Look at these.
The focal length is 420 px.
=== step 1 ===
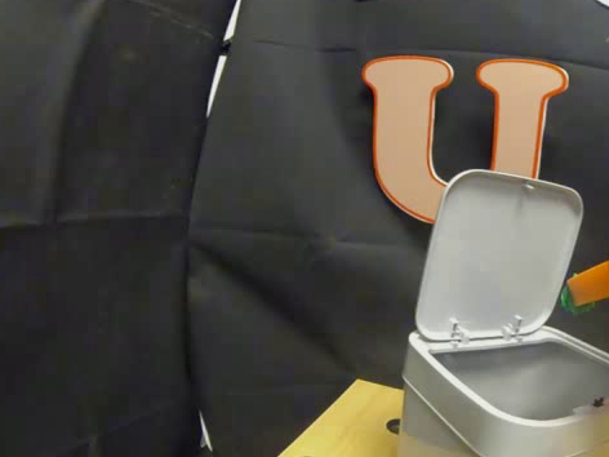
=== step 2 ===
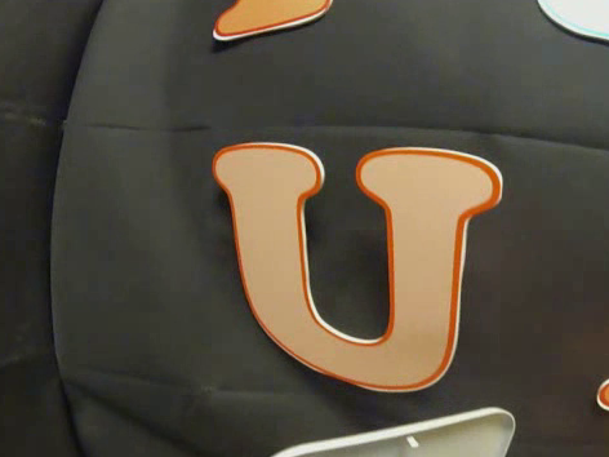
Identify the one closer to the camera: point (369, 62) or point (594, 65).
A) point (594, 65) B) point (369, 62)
A)
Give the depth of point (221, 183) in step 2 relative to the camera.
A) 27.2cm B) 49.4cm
B)
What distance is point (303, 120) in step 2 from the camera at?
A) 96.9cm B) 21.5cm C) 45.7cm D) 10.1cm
C)
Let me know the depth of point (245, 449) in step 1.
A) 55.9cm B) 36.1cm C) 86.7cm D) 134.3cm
C)
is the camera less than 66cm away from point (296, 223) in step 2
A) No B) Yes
B)
